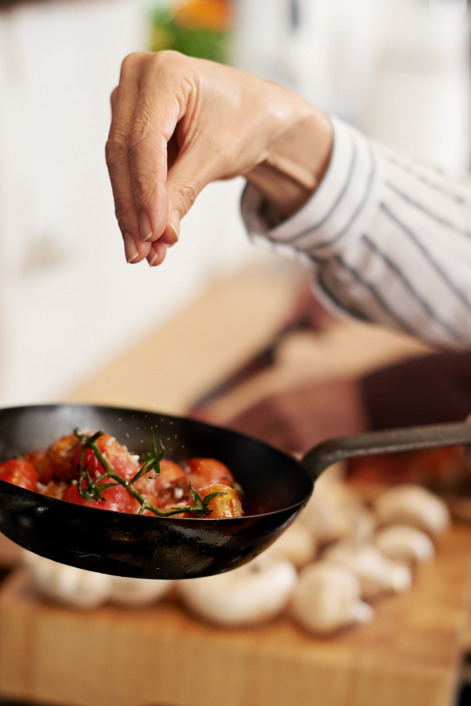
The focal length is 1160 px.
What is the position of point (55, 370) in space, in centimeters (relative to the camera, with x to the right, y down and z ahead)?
(-24, 2, 153)

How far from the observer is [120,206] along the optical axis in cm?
56

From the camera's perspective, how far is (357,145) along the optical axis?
0.80 m

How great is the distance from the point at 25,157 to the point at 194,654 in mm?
723

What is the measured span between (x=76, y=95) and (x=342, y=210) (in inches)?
30.4

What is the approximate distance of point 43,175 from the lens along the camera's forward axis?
1.42 metres

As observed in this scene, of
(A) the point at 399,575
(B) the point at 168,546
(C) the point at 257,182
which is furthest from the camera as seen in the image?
(A) the point at 399,575

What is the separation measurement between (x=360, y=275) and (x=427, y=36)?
1.61 meters

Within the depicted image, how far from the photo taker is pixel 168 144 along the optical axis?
63 cm

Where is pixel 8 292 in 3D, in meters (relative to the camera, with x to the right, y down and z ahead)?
(-0.27, -0.07, 1.38)

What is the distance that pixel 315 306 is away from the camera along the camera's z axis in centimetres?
171

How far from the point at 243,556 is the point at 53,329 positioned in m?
0.98

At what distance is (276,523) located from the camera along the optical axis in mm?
566

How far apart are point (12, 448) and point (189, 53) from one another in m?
1.19

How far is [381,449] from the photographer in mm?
642

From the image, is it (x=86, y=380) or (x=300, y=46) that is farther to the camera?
(x=300, y=46)

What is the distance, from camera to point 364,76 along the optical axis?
285 centimetres

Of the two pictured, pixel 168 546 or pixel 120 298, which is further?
pixel 120 298

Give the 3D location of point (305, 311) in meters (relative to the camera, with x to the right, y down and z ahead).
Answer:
(0.10, -0.06, 1.71)

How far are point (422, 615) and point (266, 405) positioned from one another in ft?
1.29

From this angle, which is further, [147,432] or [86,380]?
[86,380]

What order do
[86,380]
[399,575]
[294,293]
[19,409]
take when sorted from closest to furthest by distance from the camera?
[19,409]
[399,575]
[86,380]
[294,293]

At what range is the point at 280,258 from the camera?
2.39m
